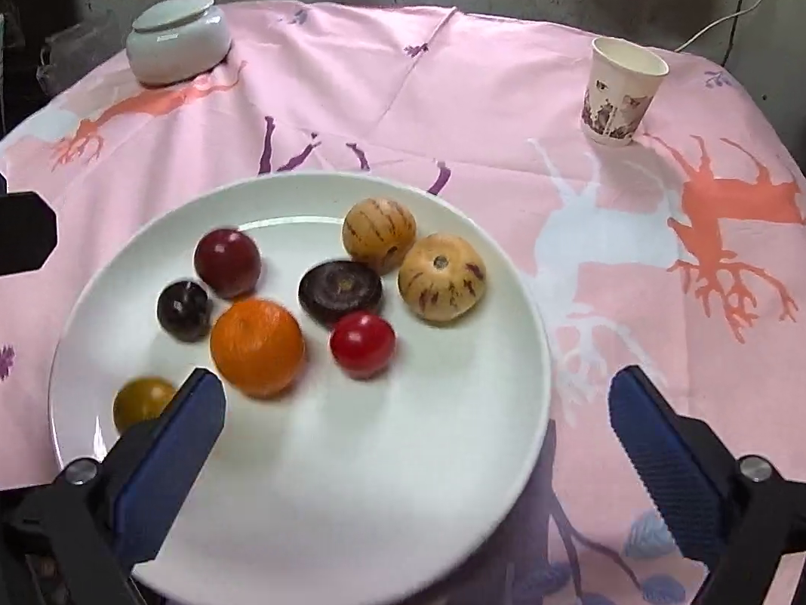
### If the small red tomato near (362, 344) and the pale green lidded jar were accidentally swapped, on which side of the small red tomato near (362, 344) would the pale green lidded jar then be, right or left?
right

### If the small red tomato near (362, 344) were tagged 'small' and the paper cup tagged 'large', would the tags be wrong?
no

### Would pulling the paper cup toward the small red tomato near (362, 344) mean dragging it to the left in the image?
yes

### Which way could the pale green lidded jar slide in the image and risk hitting the paper cup, right or left?
right

### From one position equally far from both, which of the paper cup or the small red tomato near (362, 344) would only fit entirely in the frame at a wider zoom?
the paper cup

### A robot reported the small red tomato near (362, 344) as the more distant object compared with the paper cup. Was that report accurate?
no

